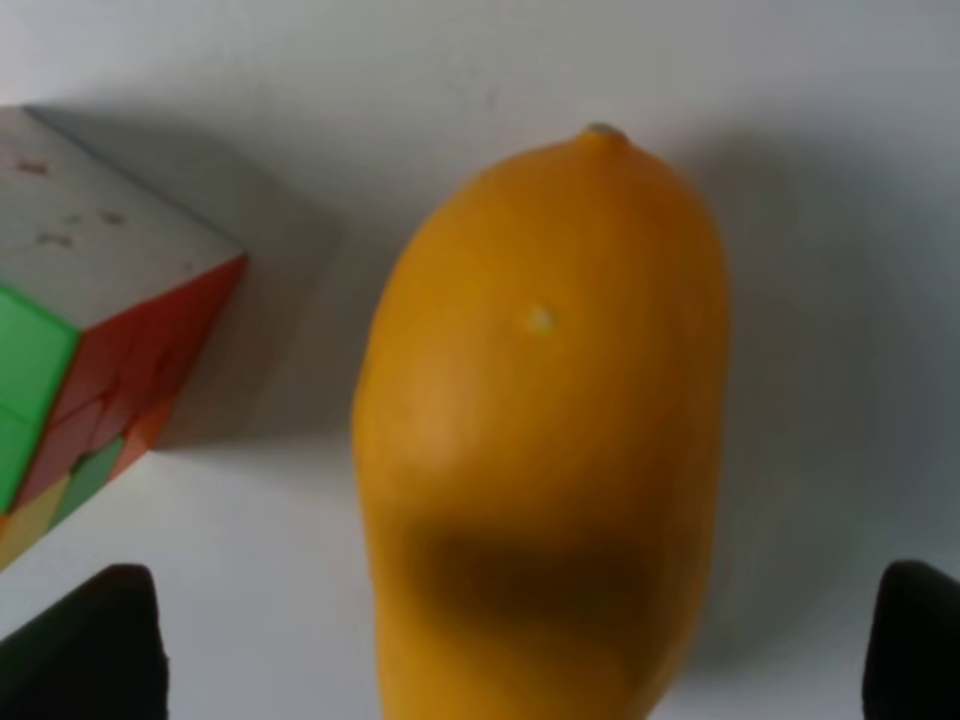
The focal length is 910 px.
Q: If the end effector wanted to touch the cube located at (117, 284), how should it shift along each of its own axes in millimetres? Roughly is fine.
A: left: 60 mm, then up: 28 mm, then forward: 45 mm
